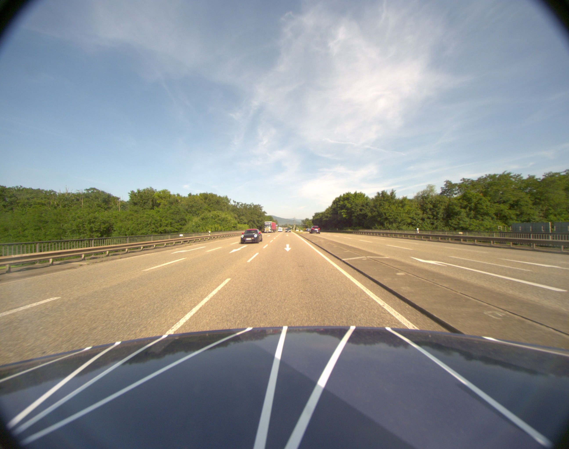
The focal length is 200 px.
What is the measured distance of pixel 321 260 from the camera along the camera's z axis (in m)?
9.33

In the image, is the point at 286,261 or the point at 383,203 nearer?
the point at 286,261

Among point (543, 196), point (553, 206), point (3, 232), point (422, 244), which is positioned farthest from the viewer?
point (3, 232)

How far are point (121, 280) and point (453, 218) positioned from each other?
53.6 meters

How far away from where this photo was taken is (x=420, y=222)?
42754 mm

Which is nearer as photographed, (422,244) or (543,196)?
(422,244)

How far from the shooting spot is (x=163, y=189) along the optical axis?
228 ft

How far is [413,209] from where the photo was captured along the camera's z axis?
136 ft

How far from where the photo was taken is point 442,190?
1940 inches

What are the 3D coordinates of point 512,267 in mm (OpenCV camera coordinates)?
(8777, 1561, 7737)

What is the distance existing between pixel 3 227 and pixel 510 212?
116 meters

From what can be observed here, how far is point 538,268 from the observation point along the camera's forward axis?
7.40 m

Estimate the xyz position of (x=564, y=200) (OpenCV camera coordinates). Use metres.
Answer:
(53.81, -4.98, 38.63)

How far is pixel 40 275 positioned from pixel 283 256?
32.2 feet

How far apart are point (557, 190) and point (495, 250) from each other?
4579 centimetres

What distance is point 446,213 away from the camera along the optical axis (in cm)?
4222

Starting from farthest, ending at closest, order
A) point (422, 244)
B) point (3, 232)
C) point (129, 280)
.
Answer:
point (3, 232), point (422, 244), point (129, 280)

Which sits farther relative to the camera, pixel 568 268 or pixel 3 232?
pixel 3 232

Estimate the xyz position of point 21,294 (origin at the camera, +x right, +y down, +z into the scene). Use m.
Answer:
(-7.42, 1.90, 5.62)

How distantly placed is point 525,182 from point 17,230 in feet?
384

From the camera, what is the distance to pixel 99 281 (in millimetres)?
6782

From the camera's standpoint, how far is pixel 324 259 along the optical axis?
972cm

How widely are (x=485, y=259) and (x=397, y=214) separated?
36267 millimetres
